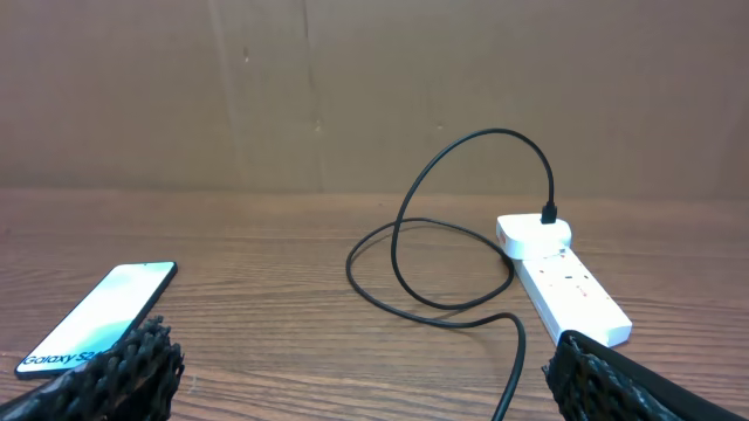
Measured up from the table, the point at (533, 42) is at 223 mm.
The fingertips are 183 mm off the table.
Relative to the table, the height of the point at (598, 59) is 198 mm.
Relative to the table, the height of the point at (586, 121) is 115 mm.
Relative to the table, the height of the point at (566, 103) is 140 mm.
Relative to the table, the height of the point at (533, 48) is 215 mm.
